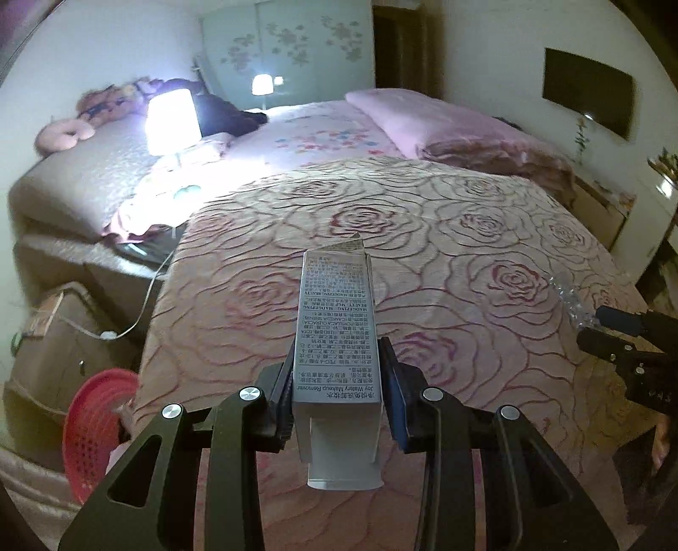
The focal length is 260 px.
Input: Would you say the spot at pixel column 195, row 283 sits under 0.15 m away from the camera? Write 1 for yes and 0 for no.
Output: 0
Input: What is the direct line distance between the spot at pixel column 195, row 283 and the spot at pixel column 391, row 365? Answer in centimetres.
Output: Around 20.0 cm.
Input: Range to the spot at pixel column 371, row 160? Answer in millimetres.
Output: 444 mm from the camera.
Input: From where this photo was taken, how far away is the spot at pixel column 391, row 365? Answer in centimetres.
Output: Around 9.4 cm.
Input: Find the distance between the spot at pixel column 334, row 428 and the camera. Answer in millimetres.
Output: Close to 87 mm.
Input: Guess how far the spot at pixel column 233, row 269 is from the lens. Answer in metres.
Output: The spot at pixel column 233, row 269 sits about 0.230 m away.
